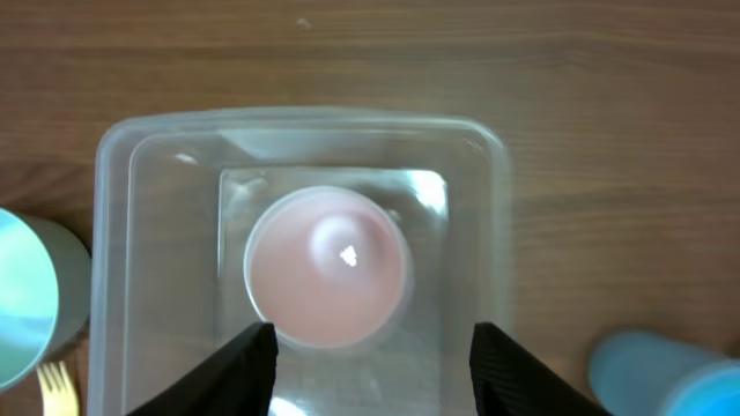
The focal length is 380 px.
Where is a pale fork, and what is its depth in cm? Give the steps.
Pixel: (58, 387)
Endpoints: (41, 393), (74, 387)
Size in the image = sqrt((74 - 41)^2 + (393 - 387)^2) = 34 px
Real size: about 2.5 cm
Depth = focal length * real size / size in the image = 380 * 2.5 / 34 = 27.9 cm
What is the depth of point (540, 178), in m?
0.251
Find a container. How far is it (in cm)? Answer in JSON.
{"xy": [197, 168], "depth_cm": 23.2}
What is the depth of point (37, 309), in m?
0.274
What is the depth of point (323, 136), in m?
0.191
